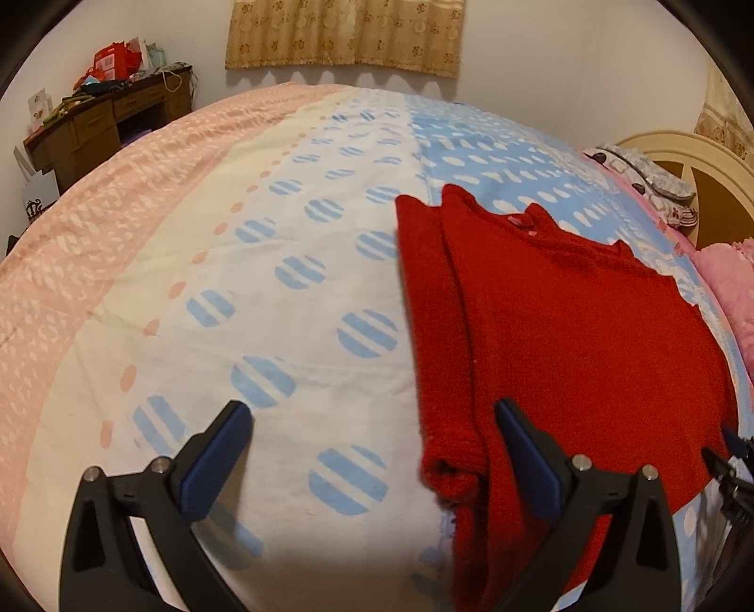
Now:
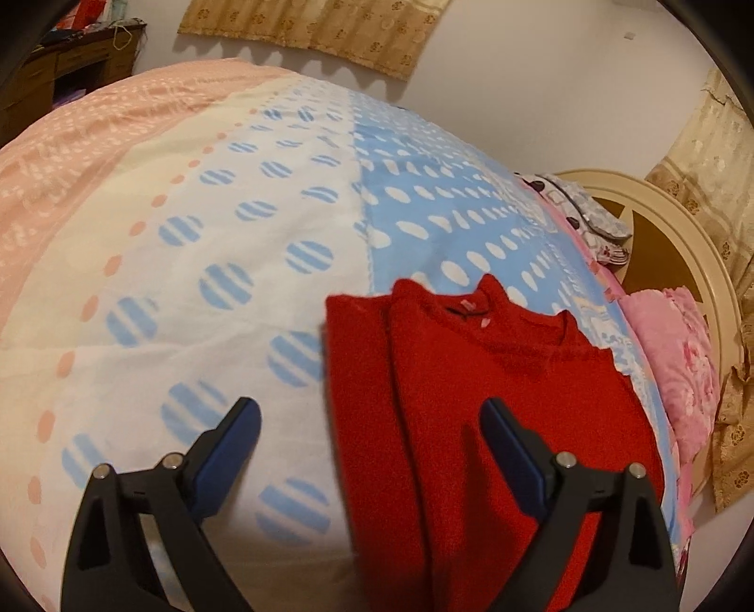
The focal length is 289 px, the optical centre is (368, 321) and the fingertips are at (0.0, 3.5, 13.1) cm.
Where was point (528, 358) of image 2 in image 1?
[574, 254]
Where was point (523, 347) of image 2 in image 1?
[568, 245]
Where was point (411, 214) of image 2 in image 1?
[465, 171]
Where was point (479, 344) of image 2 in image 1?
[522, 239]
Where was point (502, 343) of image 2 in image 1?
[547, 241]
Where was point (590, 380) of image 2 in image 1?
[650, 295]
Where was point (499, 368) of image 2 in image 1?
[544, 259]
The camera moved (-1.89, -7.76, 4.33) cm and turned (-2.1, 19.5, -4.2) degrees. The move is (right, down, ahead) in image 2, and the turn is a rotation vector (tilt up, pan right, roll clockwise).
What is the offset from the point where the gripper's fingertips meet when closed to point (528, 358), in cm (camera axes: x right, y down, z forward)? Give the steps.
Match in image 1: (574, 254)
Lens distortion: too large to triangulate
Depth by eye ≈ 19.0 cm
Right of the camera ≈ 11.9 cm
Down from the camera ≈ 2.7 cm
Offset = (right, down, depth) - fingertips = (11.9, 2.7, 19.0) - (0.0, 3.5, 13.1) = (11.9, -0.8, 5.9) cm
Would the fingertips close on that exact spot? no
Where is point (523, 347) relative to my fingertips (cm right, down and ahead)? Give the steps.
Match in image 1: (568, 245)
Lens distortion: too large to triangulate
Depth by eye ≈ 19.0 cm
Right of the camera ≈ 11.5 cm
Down from the camera ≈ 1.9 cm
Offset = (right, down, depth) - fingertips = (11.5, 1.9, 19.0) - (0.0, 3.5, 13.1) = (11.5, -1.6, 5.9) cm
Would the fingertips close on that exact spot? no
